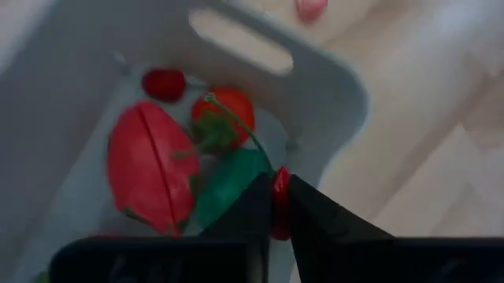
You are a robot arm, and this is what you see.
Prompt: Would you mind estimating how wide the red strawberry at (163, 81) is, in cm?
Response: I'd estimate 2.7 cm.

Prompt: What distance separates the red strawberry at (163, 81) from the camera, in cm?
Response: The depth is 16.7 cm.

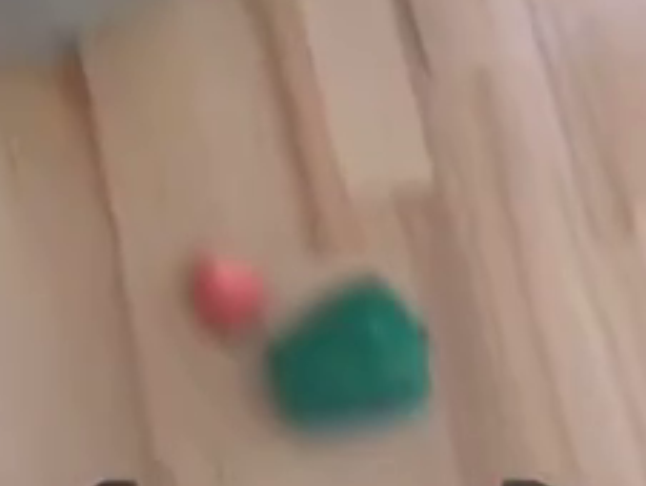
Prompt: Would you mind estimating how wide the red toy fruit at (230, 298) is, in cm?
Response: I'd estimate 2.5 cm.

Prompt: What distance separates the red toy fruit at (230, 298) from the camera, in cm?
Response: The depth is 31.3 cm.

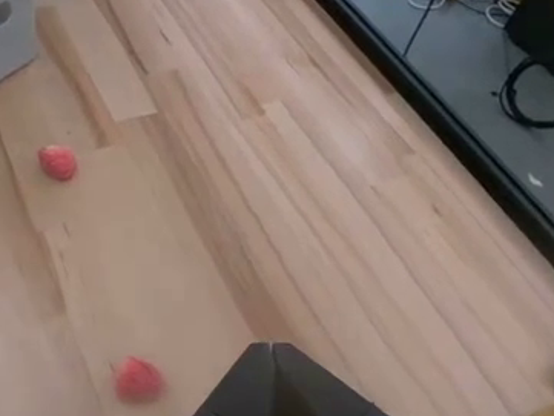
Prompt: What distance separates the red strawberry at (138, 376) from the camera, in cm?
Response: The depth is 30.5 cm.

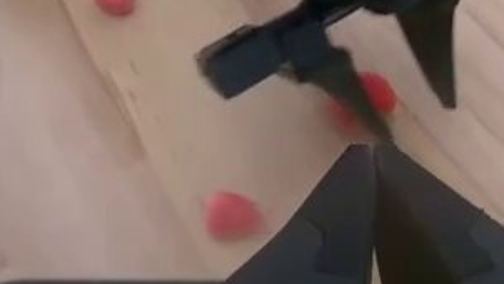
Prompt: What distance separates the red strawberry at (236, 221) from the camera, in cm?
Response: The depth is 30.7 cm.

